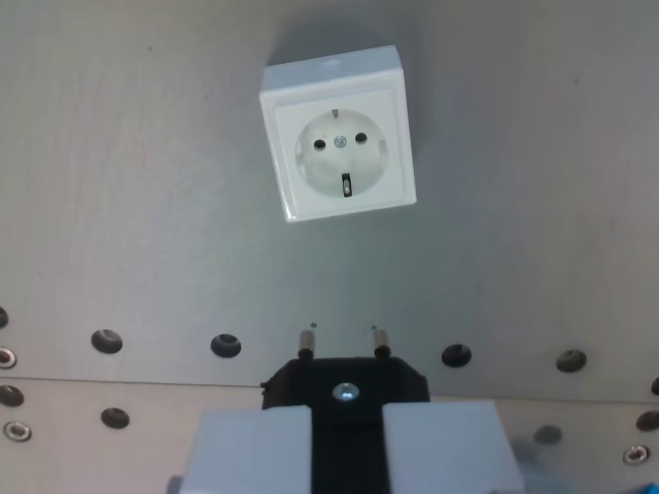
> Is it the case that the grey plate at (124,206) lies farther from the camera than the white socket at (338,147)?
Yes
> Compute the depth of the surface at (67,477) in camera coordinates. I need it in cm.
Approximately 43.1 cm.
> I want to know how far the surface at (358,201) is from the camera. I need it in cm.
Somewhere near 28.0 cm.
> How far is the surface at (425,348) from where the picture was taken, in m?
Depth: 0.381 m.
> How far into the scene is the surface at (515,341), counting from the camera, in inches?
15.0 in from the camera.
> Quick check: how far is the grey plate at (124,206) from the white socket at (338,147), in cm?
I get 12.6 cm.
